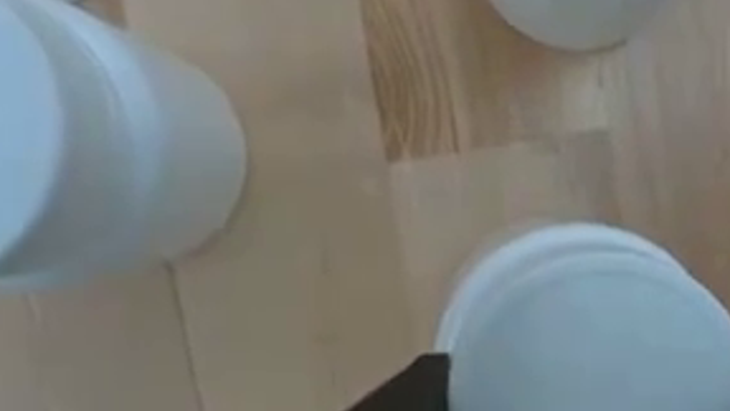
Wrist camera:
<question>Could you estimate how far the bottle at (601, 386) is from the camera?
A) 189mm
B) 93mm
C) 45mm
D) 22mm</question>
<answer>B</answer>
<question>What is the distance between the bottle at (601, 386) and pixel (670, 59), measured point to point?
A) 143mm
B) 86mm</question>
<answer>B</answer>
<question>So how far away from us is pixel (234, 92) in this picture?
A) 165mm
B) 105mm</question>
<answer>A</answer>
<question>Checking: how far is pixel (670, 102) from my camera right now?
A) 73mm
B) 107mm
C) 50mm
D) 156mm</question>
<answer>D</answer>
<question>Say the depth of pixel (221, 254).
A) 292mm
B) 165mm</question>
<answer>B</answer>
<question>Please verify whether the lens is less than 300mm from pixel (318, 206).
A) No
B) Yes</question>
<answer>B</answer>
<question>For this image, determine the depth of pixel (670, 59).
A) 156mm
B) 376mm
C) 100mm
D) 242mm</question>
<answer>A</answer>
